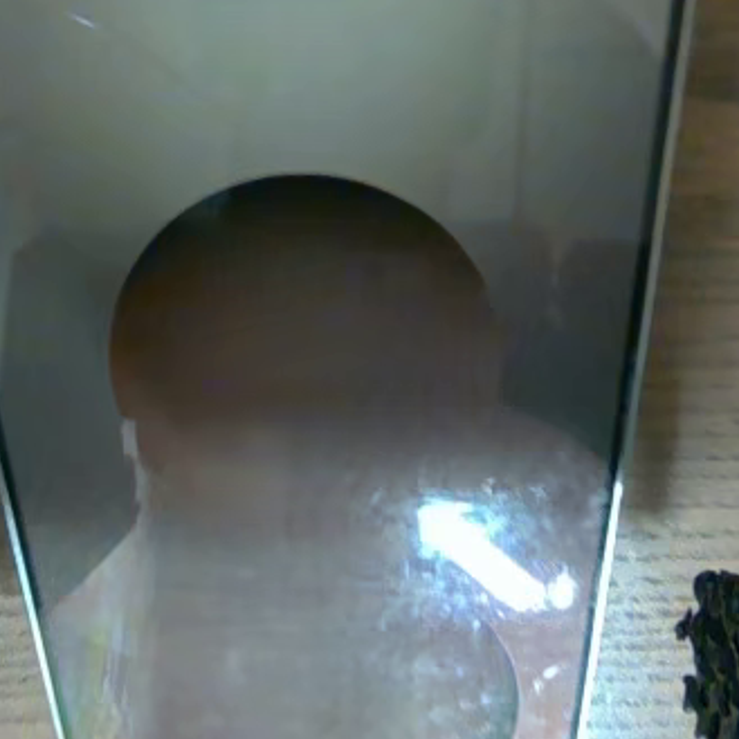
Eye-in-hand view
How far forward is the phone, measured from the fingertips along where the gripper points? 0.6 centimeters ahead.
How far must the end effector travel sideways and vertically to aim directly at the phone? Shift it 0.5 centimeters left and 5.7 centimeters up.
